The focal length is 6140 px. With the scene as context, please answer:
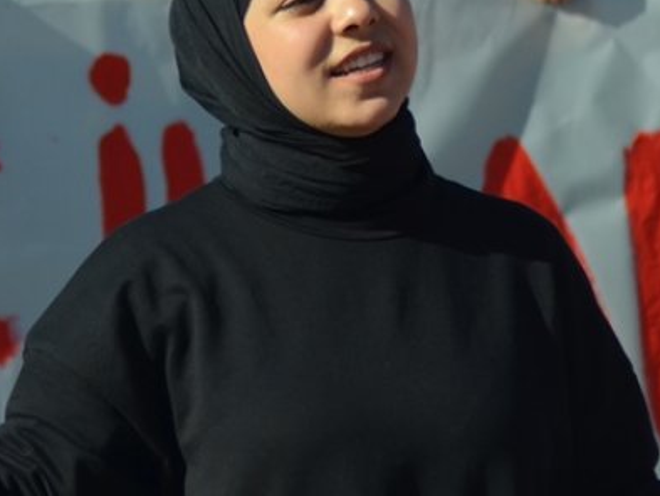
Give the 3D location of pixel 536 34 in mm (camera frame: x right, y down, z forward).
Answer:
(325, -335, 9664)

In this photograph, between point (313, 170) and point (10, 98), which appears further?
point (10, 98)

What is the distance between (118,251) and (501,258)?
0.38 m

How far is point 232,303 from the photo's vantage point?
19.0ft

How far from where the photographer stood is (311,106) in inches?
230

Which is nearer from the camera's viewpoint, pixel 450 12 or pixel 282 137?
pixel 282 137

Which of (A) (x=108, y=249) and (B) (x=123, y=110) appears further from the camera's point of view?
(B) (x=123, y=110)

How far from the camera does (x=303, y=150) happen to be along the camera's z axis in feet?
19.2

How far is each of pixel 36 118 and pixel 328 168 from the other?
336 centimetres

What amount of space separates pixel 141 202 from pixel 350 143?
338cm

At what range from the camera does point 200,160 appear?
30.6ft

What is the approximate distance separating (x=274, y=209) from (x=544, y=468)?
36cm

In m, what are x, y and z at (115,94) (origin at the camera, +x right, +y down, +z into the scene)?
(-0.32, -0.23, 9.24)

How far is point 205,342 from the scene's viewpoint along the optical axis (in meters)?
5.76

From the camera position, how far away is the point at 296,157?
19.2ft

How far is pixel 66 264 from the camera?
9143mm

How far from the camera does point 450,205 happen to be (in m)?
6.03

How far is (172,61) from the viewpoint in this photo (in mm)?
9397

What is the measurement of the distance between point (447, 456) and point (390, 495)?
0.22 feet

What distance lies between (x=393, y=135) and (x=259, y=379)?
0.35 metres

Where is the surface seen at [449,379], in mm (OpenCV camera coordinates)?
(112, 123, 5760)
